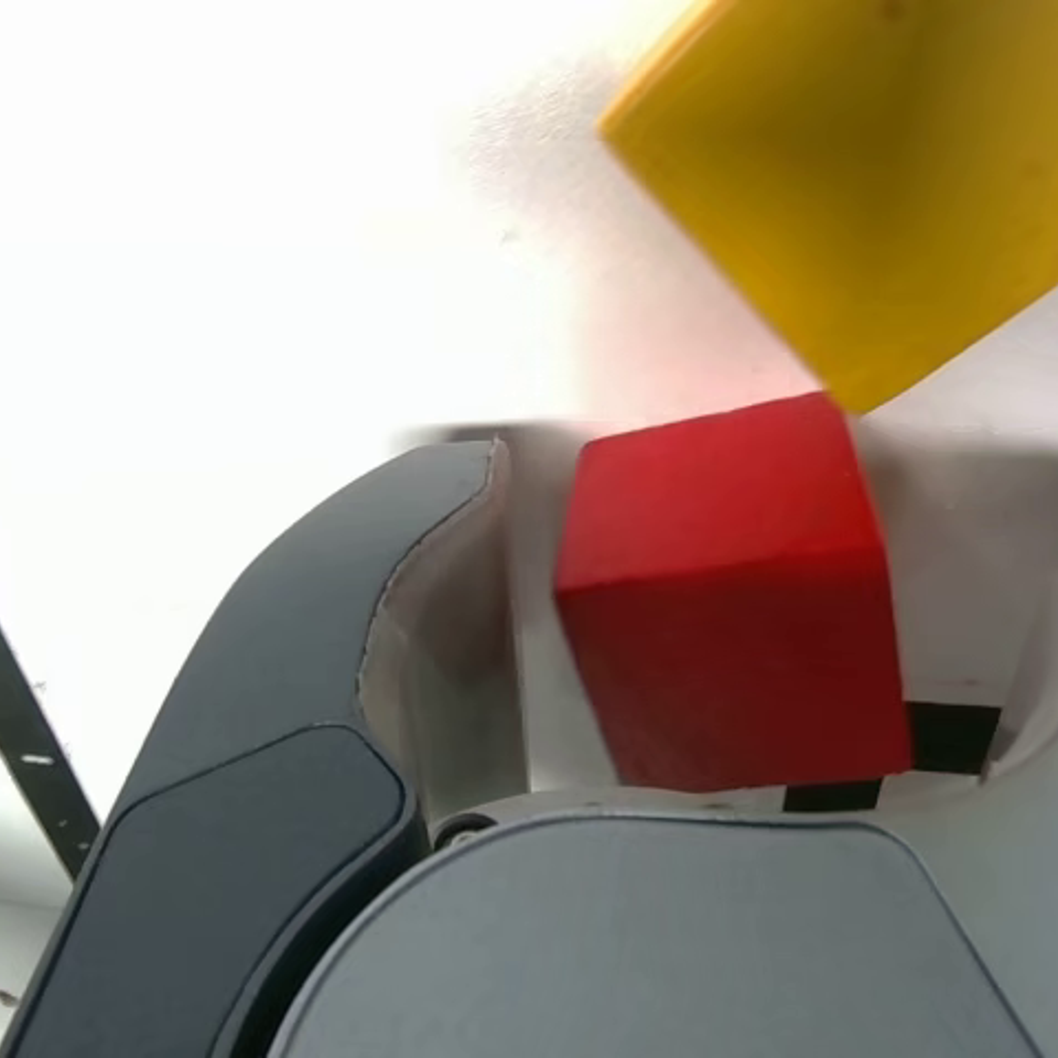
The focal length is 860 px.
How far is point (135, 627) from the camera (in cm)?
18.3
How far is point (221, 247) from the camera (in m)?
0.13
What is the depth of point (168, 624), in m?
0.18
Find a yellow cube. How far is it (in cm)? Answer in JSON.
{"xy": [924, 177], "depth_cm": 7.7}
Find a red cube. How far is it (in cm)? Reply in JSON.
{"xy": [739, 596], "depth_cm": 10.3}
